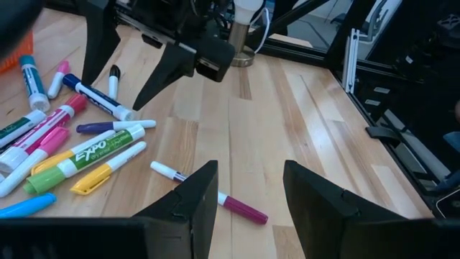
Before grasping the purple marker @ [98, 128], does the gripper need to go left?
yes

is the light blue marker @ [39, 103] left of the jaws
yes

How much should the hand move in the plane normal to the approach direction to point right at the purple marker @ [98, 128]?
left 6.6 in / down 1.3 in

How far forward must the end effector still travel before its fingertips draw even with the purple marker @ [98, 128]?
6.2 in

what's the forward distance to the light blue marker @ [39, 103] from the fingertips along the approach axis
6.7 in

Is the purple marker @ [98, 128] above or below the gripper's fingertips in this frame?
above

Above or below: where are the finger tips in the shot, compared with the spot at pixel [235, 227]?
above

